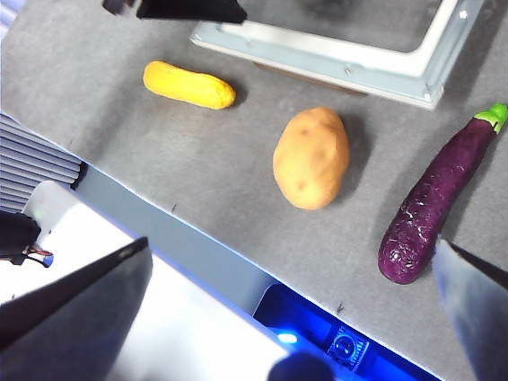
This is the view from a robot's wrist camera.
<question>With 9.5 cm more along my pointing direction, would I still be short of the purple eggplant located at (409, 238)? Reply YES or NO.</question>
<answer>YES</answer>
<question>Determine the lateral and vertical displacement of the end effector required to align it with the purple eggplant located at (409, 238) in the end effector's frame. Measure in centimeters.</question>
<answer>right: 8.7 cm, down: 8.7 cm</answer>
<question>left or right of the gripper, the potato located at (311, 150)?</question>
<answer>right</answer>
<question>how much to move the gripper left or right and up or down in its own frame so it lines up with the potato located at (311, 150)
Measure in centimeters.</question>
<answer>right: 1.5 cm, down: 3.5 cm</answer>
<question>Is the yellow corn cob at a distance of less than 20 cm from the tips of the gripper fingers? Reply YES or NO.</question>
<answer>NO</answer>
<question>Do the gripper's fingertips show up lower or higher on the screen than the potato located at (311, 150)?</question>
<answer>lower</answer>
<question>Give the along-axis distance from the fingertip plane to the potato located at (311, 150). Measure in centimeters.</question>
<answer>20.7 cm</answer>
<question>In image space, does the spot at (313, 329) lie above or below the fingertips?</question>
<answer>below</answer>
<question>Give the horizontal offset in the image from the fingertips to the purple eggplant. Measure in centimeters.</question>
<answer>right: 8.7 cm</answer>
